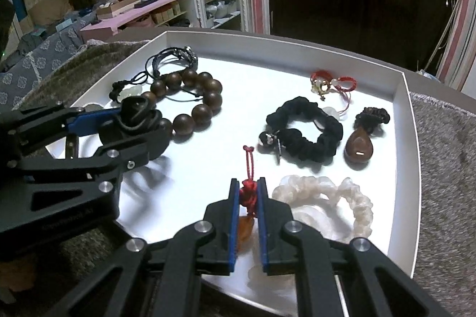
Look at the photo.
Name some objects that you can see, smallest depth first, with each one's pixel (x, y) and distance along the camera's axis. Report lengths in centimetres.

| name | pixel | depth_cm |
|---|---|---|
| red string bracelet | [248, 193] | 11.6 |
| white bead bracelet | [292, 190] | 12.9 |
| brown teardrop pendant | [359, 148] | 16.4 |
| brown wooden bead bracelet | [203, 84] | 22.8 |

